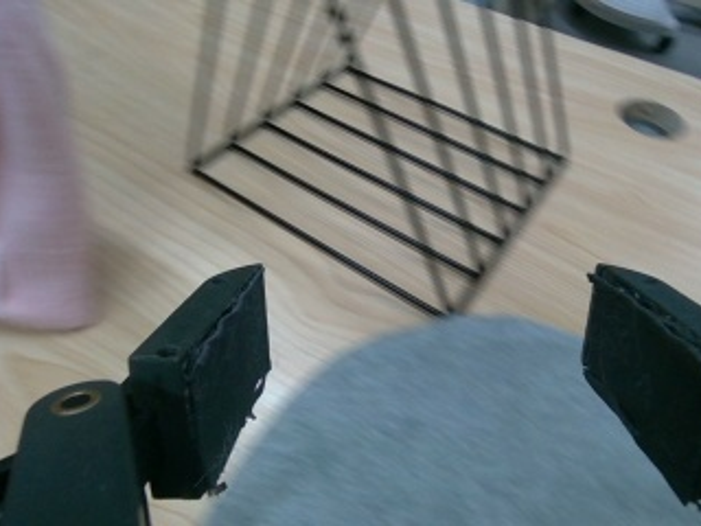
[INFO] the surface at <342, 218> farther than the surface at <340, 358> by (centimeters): 6.4
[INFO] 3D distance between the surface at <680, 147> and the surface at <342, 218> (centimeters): 25.2
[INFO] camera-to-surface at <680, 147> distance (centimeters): 32.5
